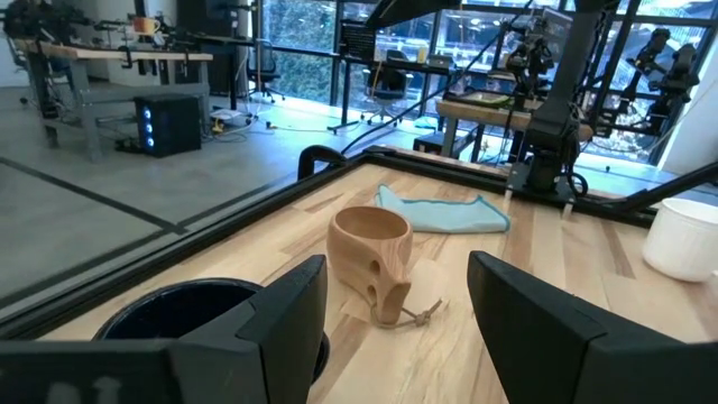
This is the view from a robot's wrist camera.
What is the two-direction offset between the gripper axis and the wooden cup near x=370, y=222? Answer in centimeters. 0.2 cm left; 11.1 cm down
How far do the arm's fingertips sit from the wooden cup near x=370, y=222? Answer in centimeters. about 32.2 cm
